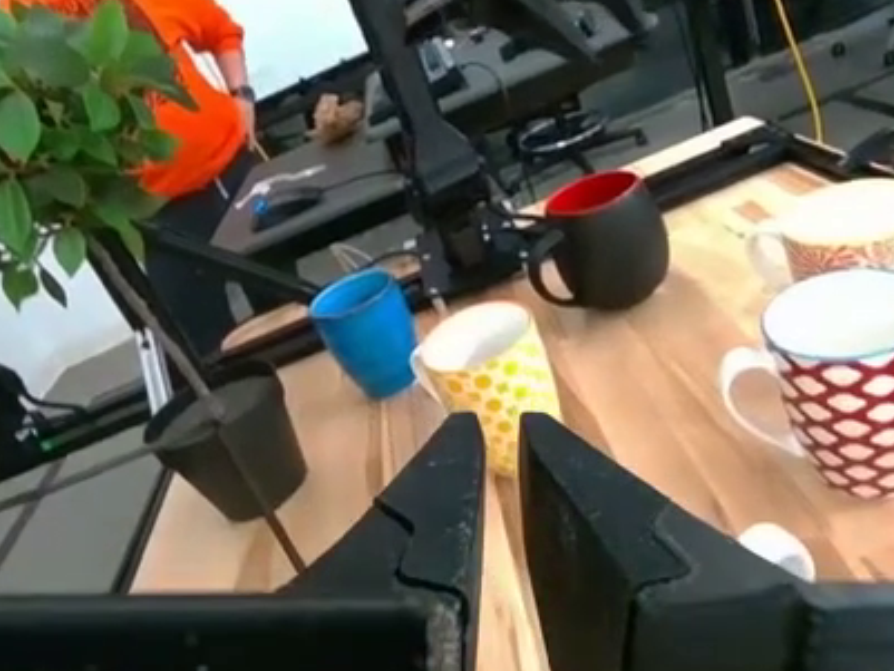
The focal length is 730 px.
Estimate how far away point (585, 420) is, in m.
0.555
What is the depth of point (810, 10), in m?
3.390
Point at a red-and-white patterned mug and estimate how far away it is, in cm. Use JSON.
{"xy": [852, 326], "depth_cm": 36.7}
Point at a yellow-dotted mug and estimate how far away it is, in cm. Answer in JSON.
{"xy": [455, 368], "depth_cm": 52.1}
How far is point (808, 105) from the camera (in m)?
3.099
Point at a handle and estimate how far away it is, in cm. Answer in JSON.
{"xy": [743, 360], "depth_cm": 39.5}
